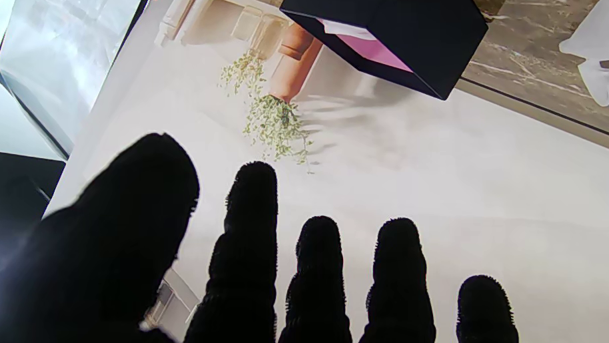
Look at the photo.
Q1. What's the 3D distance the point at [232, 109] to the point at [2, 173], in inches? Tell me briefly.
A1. The point at [232, 109] and the point at [2, 173] sit about 108.7 inches from each other.

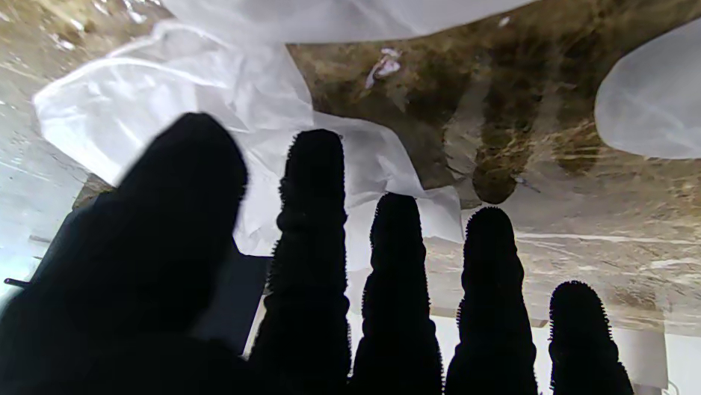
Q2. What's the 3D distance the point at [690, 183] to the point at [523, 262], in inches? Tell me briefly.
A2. The point at [690, 183] and the point at [523, 262] sit about 4.6 inches from each other.

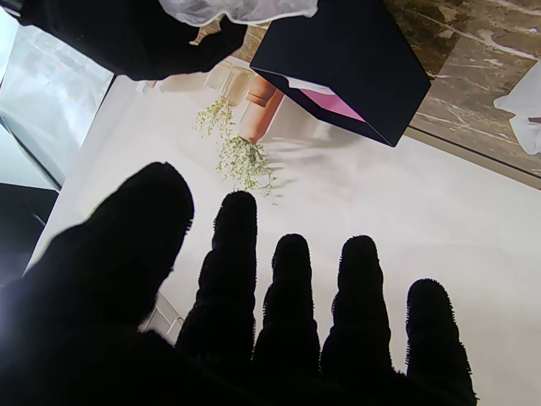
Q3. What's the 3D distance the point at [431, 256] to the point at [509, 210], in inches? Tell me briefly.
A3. The point at [431, 256] and the point at [509, 210] sit about 5.4 inches from each other.

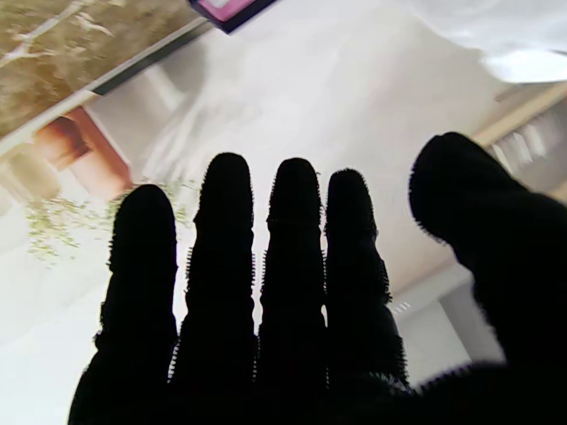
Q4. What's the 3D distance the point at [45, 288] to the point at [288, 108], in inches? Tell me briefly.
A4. The point at [45, 288] and the point at [288, 108] sit about 21.9 inches from each other.

